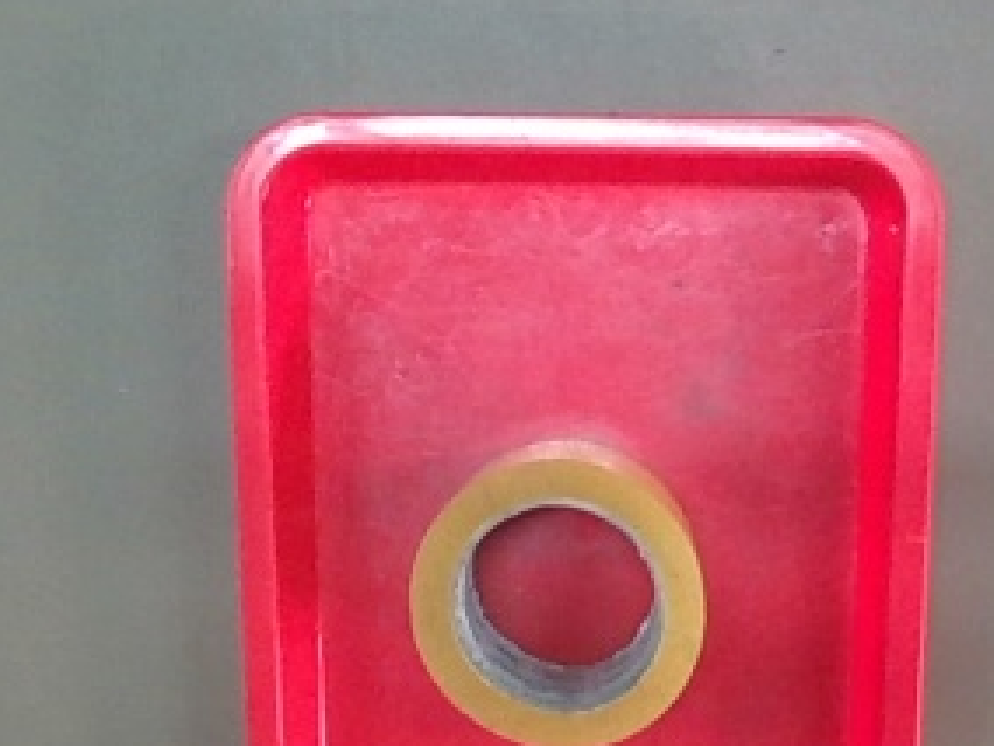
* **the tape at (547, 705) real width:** 112 mm
